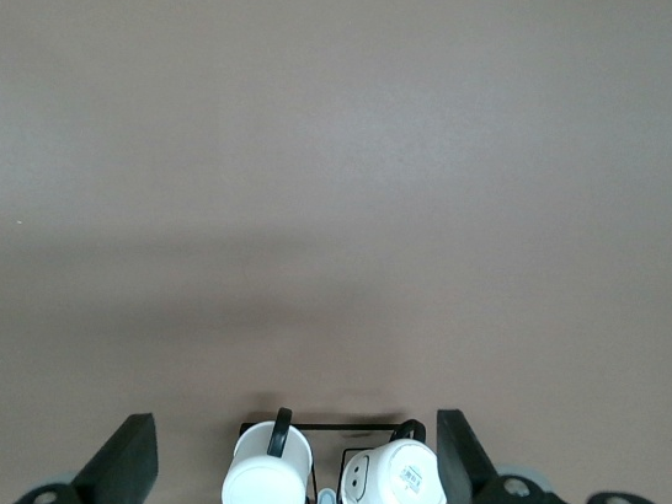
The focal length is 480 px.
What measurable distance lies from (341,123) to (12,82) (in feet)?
1.32

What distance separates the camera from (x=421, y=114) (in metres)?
0.58

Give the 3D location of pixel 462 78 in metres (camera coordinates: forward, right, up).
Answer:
(0.573, 0.152, 0.210)

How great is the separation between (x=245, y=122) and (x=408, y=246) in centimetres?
25.3

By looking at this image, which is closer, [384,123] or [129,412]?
[384,123]

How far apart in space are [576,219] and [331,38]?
14.86 inches

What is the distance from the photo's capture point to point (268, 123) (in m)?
0.58

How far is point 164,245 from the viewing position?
1.967 feet

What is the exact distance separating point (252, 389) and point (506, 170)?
0.43 meters

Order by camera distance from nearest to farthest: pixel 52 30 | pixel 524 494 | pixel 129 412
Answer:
1. pixel 524 494
2. pixel 52 30
3. pixel 129 412

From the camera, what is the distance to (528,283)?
0.61 metres

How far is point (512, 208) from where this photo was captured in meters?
0.60

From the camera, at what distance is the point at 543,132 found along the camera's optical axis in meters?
0.58

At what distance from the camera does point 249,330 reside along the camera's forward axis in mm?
618

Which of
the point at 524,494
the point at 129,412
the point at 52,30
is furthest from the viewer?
the point at 129,412

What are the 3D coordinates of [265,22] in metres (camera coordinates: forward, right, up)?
(0.559, -0.084, 0.273)

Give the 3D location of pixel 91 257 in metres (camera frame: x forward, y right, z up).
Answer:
(0.600, -0.312, -0.007)

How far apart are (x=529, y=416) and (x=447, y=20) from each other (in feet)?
1.70

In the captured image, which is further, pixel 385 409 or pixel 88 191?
pixel 385 409

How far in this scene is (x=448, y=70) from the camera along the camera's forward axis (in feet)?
1.88

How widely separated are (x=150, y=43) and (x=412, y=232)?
0.39m

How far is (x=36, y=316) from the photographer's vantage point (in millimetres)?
610

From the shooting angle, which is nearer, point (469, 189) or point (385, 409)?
point (469, 189)
